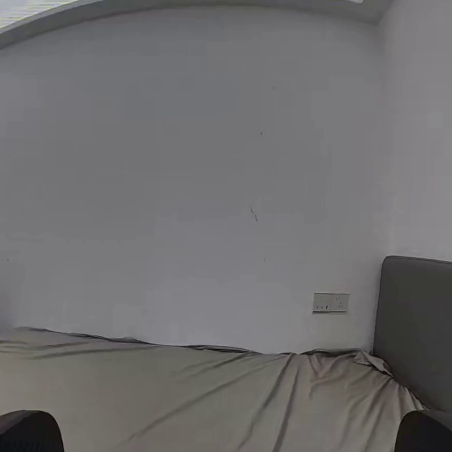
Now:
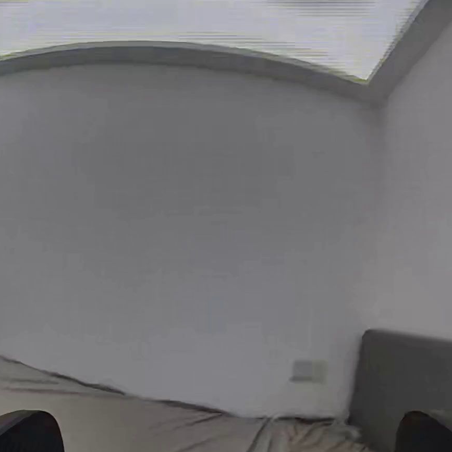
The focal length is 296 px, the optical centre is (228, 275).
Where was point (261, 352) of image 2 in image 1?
[281, 287]
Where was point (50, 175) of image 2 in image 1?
[46, 142]
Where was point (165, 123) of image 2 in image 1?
[154, 69]
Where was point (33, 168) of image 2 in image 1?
[28, 138]
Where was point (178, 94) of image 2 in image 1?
[163, 38]
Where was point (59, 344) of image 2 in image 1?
[80, 305]
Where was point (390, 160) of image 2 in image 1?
[396, 80]
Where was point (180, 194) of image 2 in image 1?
[180, 137]
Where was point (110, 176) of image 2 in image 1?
[106, 131]
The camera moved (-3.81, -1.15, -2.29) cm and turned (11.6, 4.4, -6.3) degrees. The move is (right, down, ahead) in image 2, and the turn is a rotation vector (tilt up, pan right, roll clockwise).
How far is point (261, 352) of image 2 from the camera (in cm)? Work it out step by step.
Match in image 1: (281, 287)
Lens distortion: small
With the camera's turn undone = (281, 287) rotated by (-11.6, -4.4, 6.3) degrees = (254, 353)
Disparity in x = 254 - 261 = -7 px, too small to triangulate
Estimated depth: about 137.1 cm
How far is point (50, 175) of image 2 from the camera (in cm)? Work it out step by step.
Match in image 1: (46, 142)
Lens distortion: too large to triangulate
Estimated depth: about 138.8 cm
